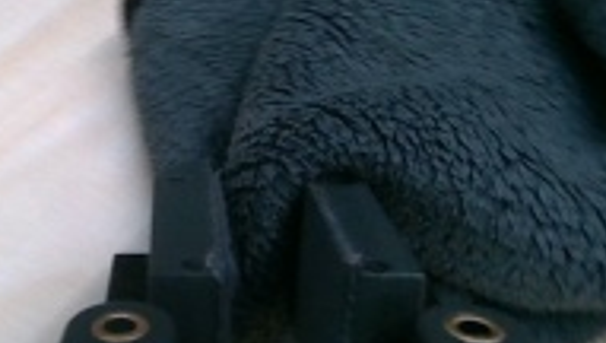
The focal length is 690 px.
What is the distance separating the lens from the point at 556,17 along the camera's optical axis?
4.86 inches

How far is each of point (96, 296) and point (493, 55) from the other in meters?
0.080

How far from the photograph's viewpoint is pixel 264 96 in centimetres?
9.8

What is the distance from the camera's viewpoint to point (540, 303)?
10.1 cm

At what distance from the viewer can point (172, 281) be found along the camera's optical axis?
0.243ft

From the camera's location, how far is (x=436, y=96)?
0.323 feet

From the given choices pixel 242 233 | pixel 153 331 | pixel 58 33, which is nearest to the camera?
pixel 153 331

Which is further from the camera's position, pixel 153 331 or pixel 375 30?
pixel 375 30

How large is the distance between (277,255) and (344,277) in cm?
1.9

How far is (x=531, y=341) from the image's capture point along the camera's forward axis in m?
0.074

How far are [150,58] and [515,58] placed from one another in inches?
2.40

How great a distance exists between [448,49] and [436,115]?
1.5cm

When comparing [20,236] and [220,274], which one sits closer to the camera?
[220,274]

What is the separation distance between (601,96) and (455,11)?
2.5 cm

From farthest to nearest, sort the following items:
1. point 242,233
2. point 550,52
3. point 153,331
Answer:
point 550,52
point 242,233
point 153,331

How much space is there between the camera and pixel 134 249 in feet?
0.429

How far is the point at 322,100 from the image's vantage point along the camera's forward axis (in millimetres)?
95

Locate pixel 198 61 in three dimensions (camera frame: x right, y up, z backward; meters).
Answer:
(-0.019, 0.019, -0.119)

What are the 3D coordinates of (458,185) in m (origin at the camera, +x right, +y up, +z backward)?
(0.020, -0.002, -0.093)

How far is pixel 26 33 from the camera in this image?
15.7 cm

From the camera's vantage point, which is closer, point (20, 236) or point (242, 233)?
point (242, 233)

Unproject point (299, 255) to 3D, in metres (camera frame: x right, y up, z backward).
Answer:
(-0.001, -0.011, -0.093)
